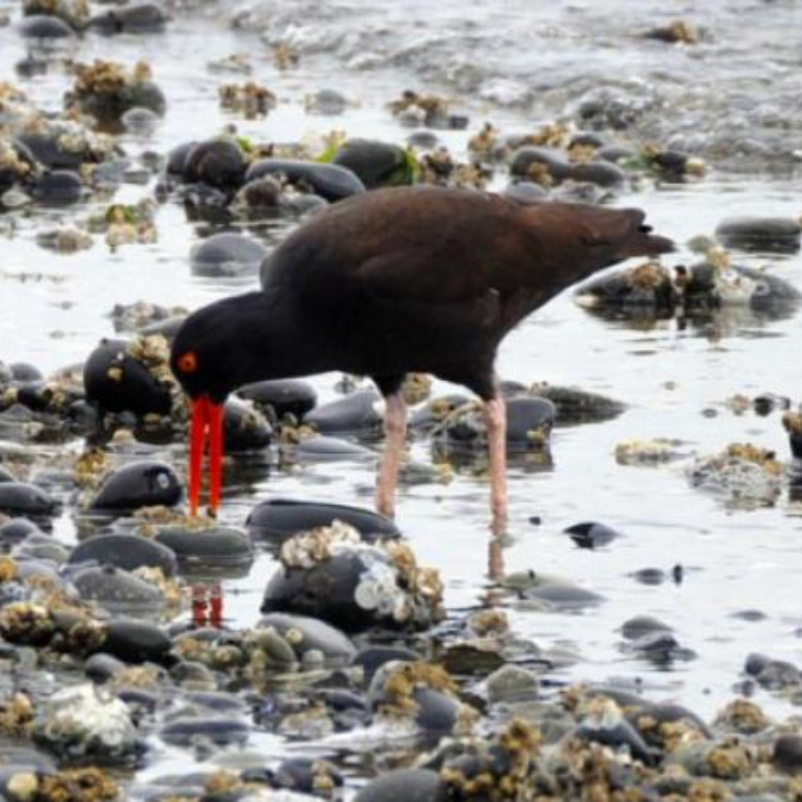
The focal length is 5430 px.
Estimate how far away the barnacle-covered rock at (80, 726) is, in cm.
1293.0
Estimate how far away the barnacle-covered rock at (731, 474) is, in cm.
1843.7
